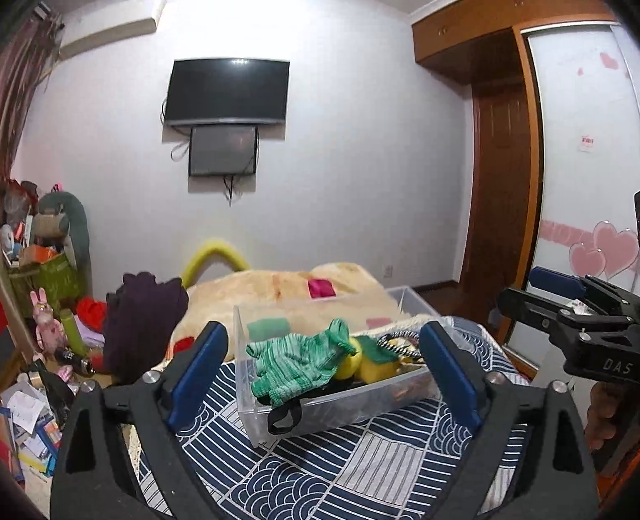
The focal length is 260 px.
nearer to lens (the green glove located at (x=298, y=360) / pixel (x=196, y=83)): The green glove located at (x=298, y=360).
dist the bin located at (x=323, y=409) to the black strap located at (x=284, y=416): 4.2 cm.
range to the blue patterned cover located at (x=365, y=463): 19.1 cm.
